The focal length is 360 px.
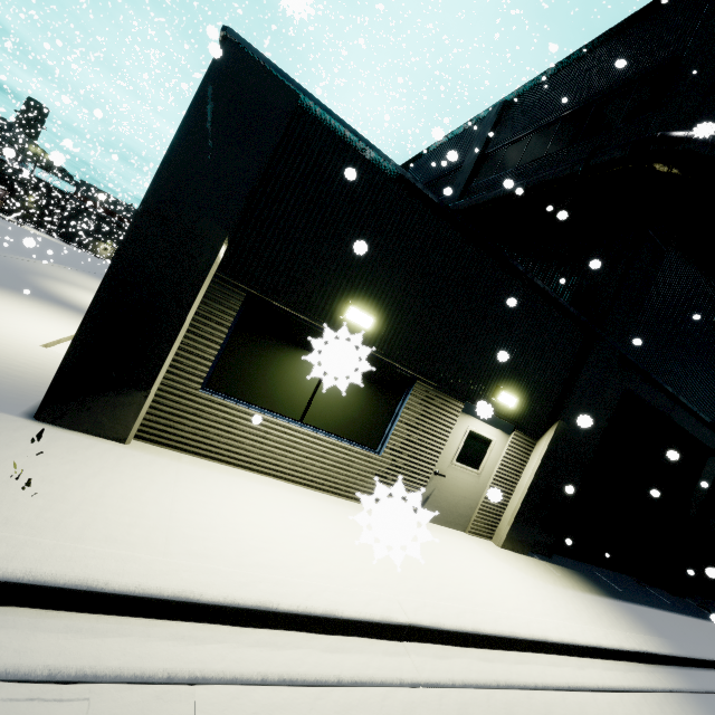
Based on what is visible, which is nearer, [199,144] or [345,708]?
[345,708]

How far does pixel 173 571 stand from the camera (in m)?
2.75

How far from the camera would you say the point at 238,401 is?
5.07 m

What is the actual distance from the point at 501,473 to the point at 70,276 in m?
21.2

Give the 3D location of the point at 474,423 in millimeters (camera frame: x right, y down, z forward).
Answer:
(2245, 1278, 6875)

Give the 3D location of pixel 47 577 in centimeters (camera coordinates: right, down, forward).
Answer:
(-196, 139, 227)

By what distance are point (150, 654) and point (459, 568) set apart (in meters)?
4.43

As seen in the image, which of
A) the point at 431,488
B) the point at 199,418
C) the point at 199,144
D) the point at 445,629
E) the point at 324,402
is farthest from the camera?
the point at 431,488

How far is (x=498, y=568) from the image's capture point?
20.4 feet

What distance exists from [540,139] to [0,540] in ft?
52.2

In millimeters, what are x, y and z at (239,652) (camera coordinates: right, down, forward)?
(-865, 2168, 2623)

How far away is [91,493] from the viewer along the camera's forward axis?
3246mm

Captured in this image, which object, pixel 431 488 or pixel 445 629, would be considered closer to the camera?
pixel 445 629

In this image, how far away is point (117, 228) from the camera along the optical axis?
66312 millimetres

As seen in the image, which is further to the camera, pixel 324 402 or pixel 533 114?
pixel 533 114

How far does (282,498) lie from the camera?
4.90m

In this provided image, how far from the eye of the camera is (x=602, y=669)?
4.87 meters

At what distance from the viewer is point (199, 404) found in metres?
4.82

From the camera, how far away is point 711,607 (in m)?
11.7

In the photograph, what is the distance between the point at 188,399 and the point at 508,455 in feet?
20.0

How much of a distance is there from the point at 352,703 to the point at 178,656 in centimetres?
138

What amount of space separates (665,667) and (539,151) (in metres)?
13.7

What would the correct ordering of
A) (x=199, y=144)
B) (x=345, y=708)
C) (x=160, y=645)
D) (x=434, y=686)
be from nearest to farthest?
(x=160, y=645) → (x=345, y=708) → (x=434, y=686) → (x=199, y=144)
